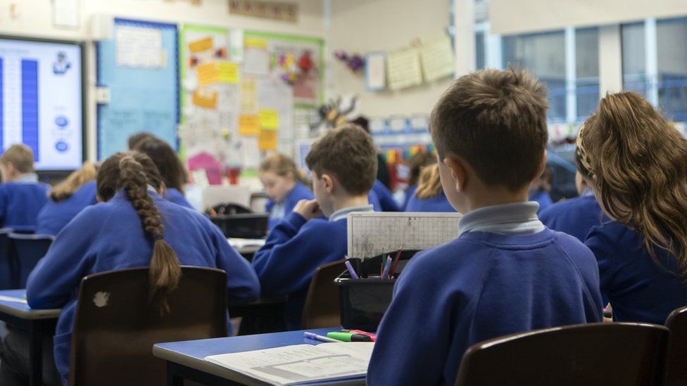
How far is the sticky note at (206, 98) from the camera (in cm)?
702.3
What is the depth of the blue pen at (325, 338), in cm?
179.3
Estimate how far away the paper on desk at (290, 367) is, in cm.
151.2
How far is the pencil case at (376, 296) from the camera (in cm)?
180.6
